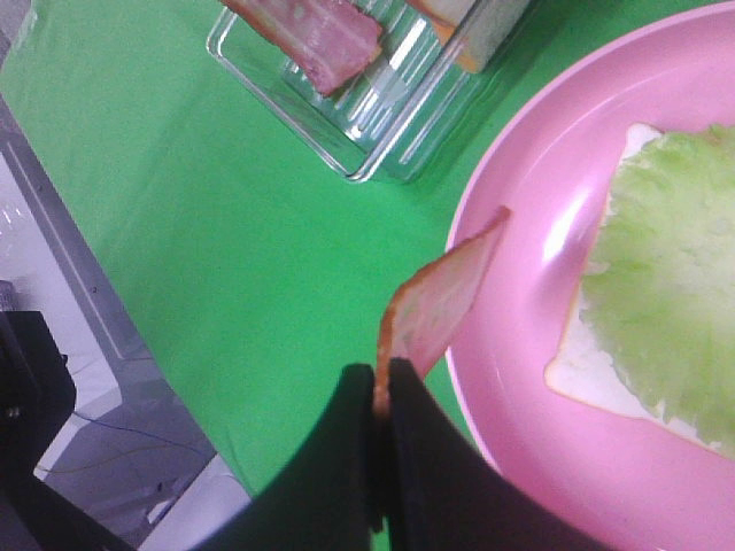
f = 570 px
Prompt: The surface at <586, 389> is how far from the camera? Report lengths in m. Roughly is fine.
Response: About 0.22 metres from the camera.

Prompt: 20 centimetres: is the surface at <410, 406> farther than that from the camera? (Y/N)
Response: N

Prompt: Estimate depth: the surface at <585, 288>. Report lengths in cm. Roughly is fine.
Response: Roughly 22 centimetres.

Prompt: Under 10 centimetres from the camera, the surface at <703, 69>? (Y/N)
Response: N

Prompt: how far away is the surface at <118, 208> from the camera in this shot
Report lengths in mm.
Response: It's about 428 millimetres away.

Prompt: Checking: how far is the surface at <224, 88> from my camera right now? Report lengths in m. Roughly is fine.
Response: Somewhere near 0.37 metres.

